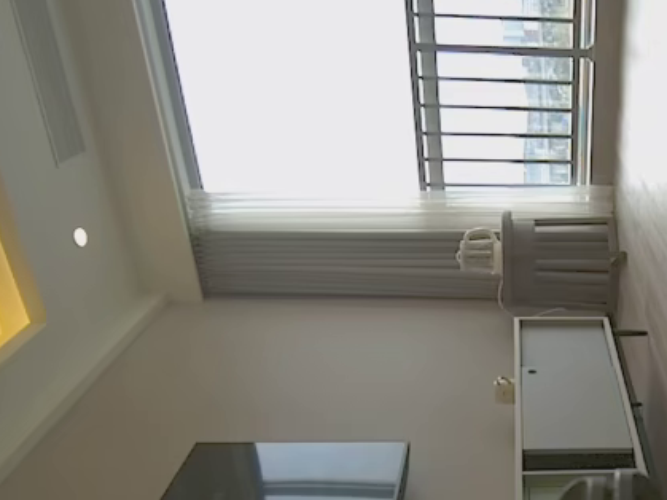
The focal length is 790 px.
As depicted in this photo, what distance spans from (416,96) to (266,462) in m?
2.064

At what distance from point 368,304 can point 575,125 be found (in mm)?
1356

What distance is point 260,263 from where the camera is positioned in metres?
4.314

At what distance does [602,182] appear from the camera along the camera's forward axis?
376.5cm

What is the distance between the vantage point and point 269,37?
424.9 cm

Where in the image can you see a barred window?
(352, 23)

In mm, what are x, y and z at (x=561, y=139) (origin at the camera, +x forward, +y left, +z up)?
(3897, -1100, 571)

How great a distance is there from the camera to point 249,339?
12.846 ft

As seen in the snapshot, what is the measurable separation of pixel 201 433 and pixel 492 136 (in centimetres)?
197.0

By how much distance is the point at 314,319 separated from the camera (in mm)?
4002

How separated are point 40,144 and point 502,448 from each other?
2.420 m

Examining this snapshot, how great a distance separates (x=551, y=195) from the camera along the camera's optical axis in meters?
3.878

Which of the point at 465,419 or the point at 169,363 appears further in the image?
the point at 169,363

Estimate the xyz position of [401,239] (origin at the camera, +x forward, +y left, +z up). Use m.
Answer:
(3.999, -0.328, 0.054)

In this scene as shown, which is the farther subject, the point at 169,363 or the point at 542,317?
the point at 169,363

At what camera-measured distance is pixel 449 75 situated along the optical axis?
157.82 inches

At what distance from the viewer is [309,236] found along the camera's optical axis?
4169 mm

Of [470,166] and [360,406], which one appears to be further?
[470,166]
